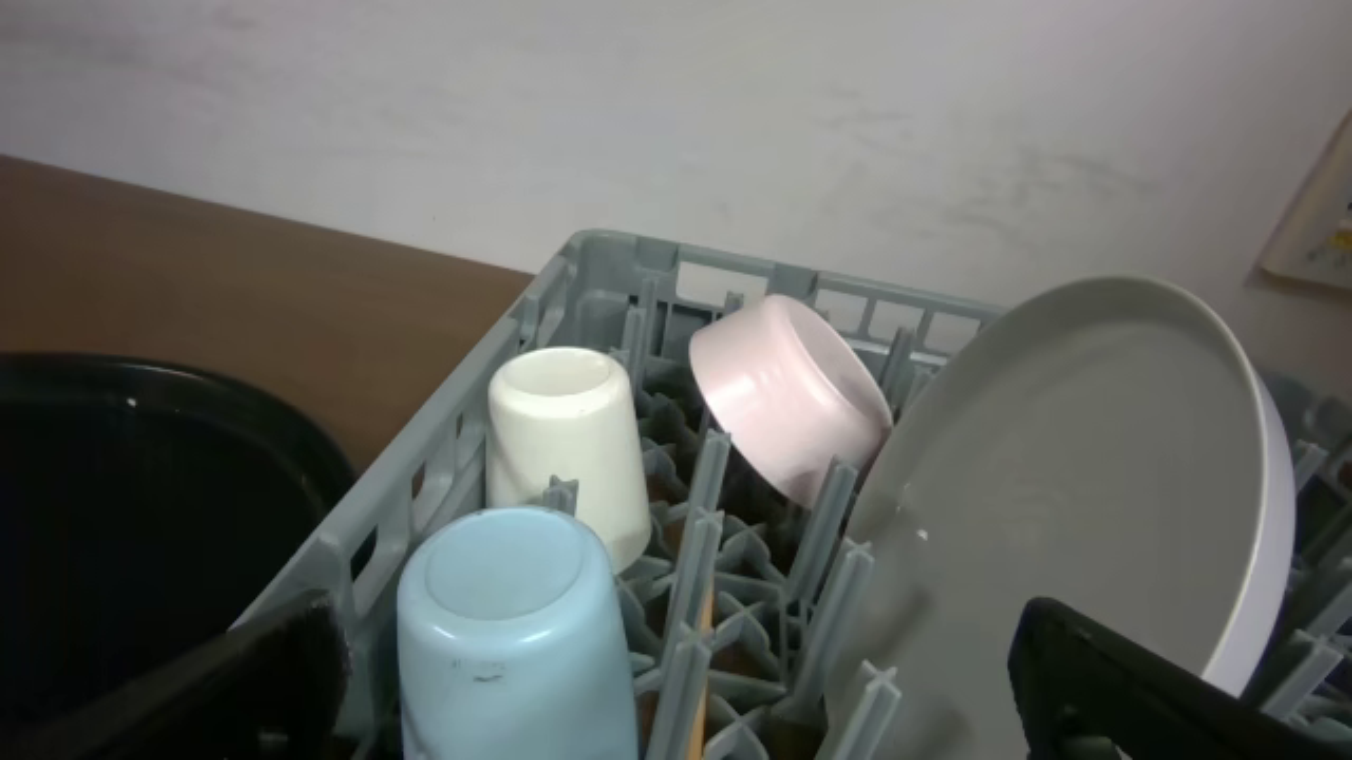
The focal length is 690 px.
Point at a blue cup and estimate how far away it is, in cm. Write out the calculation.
Pixel: (508, 634)
Edge pixels: (398, 633), (624, 633)
Span in the image = 624 − 398 = 226 px
Physical span ≈ 5.7 cm
Distance from the camera = focal length × physical span ÷ span in the image = 690 × 5.7 ÷ 226 = 17.4 cm
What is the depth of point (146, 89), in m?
0.634
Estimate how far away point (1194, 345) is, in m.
0.190
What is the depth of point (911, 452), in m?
0.318
